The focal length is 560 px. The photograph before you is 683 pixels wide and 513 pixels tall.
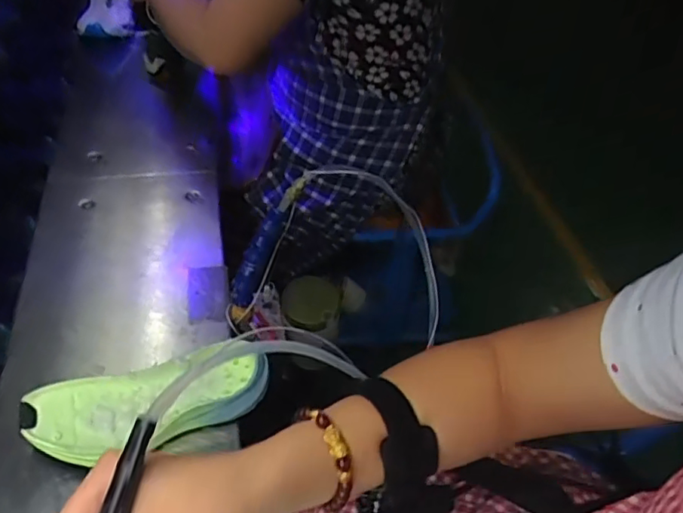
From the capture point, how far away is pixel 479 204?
127.8 cm

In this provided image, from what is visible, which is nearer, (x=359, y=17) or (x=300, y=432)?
(x=300, y=432)

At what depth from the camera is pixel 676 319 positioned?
250 millimetres

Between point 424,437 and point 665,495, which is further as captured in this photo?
point 424,437

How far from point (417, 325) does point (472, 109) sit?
21.64 inches

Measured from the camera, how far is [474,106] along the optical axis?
1.095 metres

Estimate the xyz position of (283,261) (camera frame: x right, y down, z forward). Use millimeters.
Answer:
(-130, 11, 1244)

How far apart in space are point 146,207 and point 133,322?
0.202m

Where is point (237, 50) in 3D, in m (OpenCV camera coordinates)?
(-0.179, -0.355, 0.967)

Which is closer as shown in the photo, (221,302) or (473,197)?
(221,302)

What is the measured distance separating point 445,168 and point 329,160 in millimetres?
279

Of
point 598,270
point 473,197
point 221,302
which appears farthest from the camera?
point 598,270

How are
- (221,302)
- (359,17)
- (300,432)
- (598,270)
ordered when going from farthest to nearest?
(598,270) → (359,17) → (221,302) → (300,432)

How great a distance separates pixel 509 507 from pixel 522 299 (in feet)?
4.421

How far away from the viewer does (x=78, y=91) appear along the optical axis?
104.0cm

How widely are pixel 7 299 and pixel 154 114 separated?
416 millimetres

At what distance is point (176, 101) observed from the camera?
96.9cm

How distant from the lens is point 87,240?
2.364 feet

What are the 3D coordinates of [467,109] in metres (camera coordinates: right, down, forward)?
(0.242, -0.282, 1.074)

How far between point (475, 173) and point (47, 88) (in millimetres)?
871

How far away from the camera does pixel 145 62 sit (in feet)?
3.358

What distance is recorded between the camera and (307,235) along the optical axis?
1128 mm

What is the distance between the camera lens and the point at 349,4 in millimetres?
811
